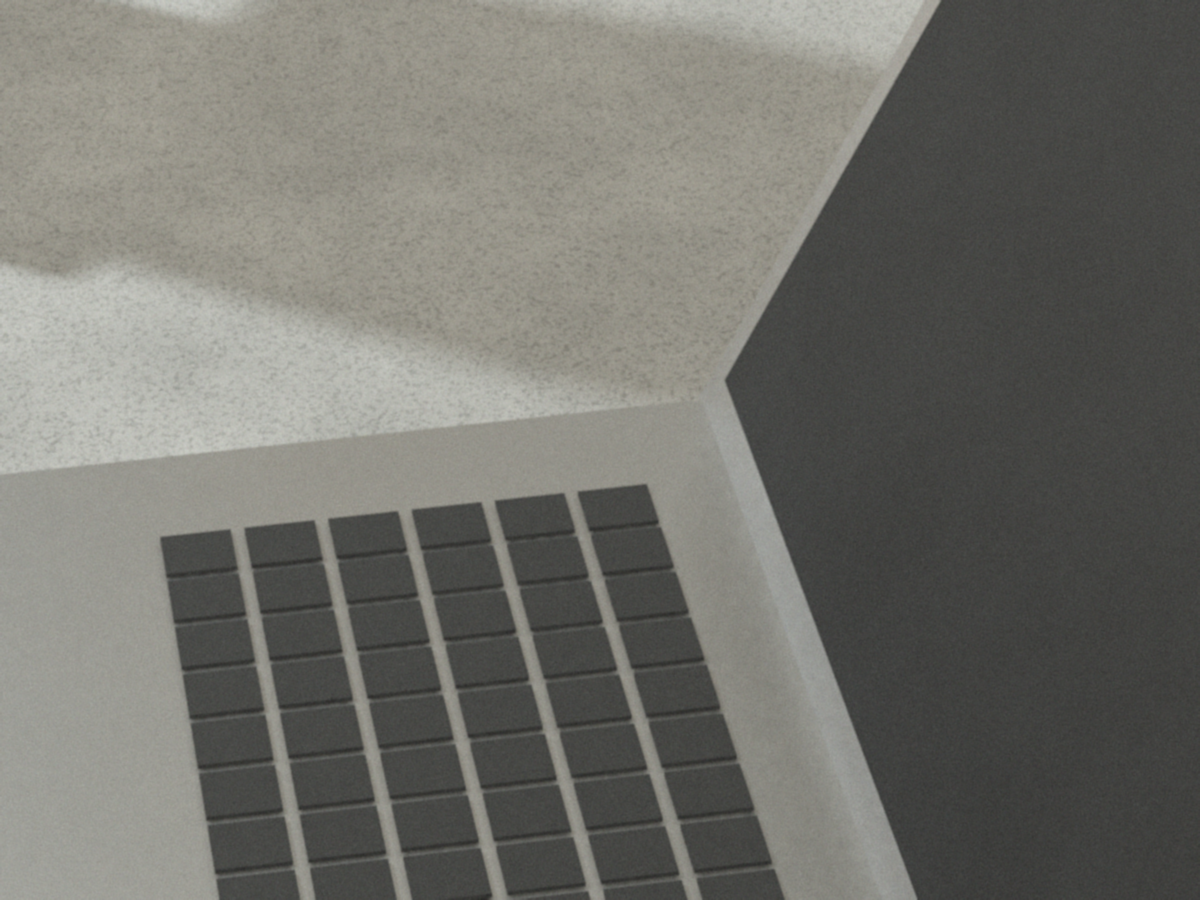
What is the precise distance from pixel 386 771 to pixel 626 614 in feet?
0.252

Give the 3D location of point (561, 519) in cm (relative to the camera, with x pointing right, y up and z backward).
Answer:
(-0.9, -1.6, -110.7)

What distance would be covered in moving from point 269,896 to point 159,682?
0.278ft

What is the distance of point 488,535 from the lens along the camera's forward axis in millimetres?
1102

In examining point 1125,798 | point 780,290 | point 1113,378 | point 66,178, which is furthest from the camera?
point 66,178

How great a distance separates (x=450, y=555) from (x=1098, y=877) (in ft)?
0.771

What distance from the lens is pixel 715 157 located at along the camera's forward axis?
4.211 feet

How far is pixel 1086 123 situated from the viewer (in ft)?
3.324

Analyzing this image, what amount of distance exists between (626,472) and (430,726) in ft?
0.365

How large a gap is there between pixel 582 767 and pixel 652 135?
0.311 metres

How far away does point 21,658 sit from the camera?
1.066 metres

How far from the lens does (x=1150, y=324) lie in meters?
0.958

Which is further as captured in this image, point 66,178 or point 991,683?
point 66,178

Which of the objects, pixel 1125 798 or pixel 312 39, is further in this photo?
pixel 312 39

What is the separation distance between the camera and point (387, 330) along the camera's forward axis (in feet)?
3.969

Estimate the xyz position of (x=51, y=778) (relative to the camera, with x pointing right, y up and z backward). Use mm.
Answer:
(-114, -68, -1027)

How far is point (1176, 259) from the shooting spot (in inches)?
37.67

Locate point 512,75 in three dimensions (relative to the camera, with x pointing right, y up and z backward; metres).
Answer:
(-0.024, 0.101, -1.328)

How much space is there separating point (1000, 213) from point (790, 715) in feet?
0.376

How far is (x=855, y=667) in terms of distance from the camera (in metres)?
1.028

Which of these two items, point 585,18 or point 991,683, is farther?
point 585,18

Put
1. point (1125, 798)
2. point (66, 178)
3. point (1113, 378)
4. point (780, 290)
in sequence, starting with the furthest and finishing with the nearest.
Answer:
point (66, 178) > point (780, 290) > point (1113, 378) > point (1125, 798)

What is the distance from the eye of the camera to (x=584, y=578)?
1088mm
